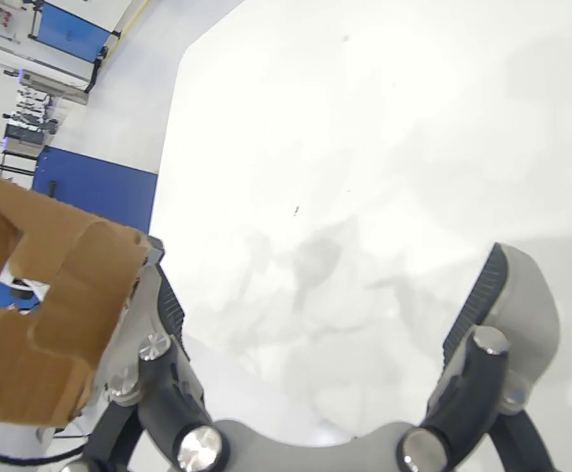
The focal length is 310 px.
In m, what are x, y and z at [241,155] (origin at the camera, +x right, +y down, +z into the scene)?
(-0.063, -0.121, 0.478)

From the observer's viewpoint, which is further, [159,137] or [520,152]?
[159,137]

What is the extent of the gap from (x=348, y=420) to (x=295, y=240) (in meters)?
0.193

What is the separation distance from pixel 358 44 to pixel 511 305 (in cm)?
35.9

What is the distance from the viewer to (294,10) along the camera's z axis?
44.3 cm

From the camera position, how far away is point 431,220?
0.813 feet

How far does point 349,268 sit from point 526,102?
192 millimetres

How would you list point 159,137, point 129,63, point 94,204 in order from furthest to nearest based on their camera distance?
point 129,63, point 159,137, point 94,204

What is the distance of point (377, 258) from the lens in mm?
279

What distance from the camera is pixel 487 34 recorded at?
24.1cm

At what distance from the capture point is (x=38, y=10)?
4511 millimetres

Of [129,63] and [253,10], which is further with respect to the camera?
[129,63]

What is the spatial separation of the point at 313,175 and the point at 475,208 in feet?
0.583

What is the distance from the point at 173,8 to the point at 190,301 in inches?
149.91

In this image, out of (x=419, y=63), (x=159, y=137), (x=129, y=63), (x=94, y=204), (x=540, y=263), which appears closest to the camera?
(x=540, y=263)

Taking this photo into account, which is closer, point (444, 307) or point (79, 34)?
point (444, 307)

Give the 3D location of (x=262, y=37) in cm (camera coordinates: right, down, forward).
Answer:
(-3.4, -31.2, 49.3)

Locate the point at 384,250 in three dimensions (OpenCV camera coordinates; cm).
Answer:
(9.2, 1.4, 27.6)

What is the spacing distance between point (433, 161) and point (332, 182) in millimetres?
108

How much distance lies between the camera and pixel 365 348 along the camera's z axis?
272 millimetres

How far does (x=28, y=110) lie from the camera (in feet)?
18.464

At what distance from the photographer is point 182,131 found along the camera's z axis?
2.175 ft

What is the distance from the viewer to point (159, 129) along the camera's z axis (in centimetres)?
291.2
